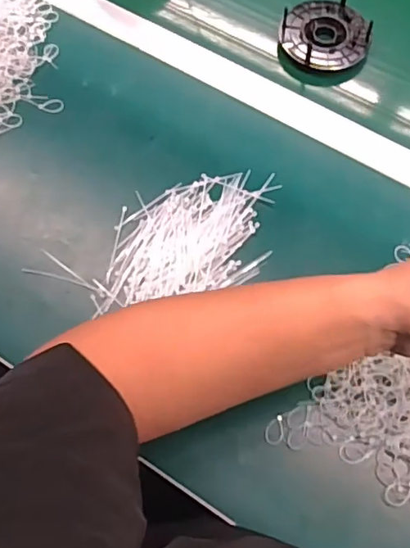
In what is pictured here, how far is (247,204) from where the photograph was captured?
515mm

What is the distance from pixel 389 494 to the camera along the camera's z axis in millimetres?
418

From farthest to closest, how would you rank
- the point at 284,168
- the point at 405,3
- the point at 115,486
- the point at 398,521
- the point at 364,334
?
the point at 405,3 → the point at 284,168 → the point at 398,521 → the point at 364,334 → the point at 115,486

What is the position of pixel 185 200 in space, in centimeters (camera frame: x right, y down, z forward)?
(-1.8, -7.2, 51.8)

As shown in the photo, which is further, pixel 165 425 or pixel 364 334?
pixel 165 425

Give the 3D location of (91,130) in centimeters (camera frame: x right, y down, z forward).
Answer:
(-11.6, -14.9, 55.8)

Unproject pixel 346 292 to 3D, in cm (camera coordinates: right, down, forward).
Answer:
(8.8, 1.1, 33.1)

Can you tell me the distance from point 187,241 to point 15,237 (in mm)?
163

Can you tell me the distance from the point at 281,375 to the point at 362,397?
11.8 centimetres

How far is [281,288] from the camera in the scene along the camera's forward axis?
0.343m

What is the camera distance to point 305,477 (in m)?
0.430

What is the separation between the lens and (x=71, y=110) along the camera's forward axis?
0.569 m

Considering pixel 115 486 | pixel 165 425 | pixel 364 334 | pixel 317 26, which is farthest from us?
pixel 317 26

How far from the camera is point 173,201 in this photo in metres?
0.517

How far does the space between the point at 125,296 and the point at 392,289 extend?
248 mm

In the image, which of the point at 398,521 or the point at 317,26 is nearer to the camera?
the point at 398,521

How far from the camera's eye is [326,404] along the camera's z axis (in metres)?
0.444

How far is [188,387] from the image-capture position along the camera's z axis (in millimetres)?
357

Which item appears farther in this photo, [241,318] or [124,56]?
[124,56]

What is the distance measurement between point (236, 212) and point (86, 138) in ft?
0.583

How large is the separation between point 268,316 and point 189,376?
6.4 centimetres

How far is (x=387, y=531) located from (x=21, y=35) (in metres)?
0.600

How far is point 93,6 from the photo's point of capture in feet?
2.109
